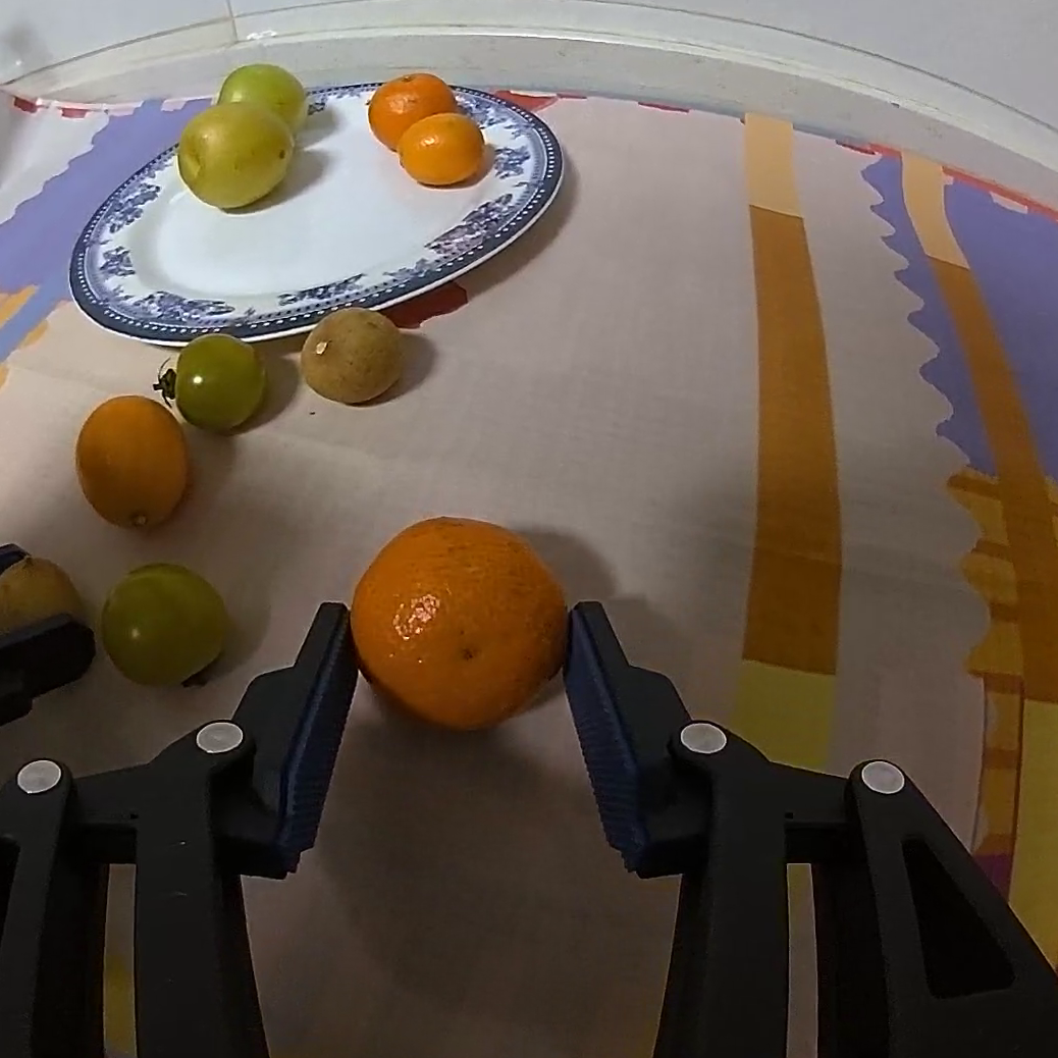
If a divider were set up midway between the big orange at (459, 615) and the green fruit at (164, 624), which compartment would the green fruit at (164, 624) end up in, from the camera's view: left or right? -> left
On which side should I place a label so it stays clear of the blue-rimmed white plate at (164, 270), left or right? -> right
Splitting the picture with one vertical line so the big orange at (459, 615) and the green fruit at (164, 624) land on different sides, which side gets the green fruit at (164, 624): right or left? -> left
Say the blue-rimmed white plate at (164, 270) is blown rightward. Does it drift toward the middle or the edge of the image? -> the middle
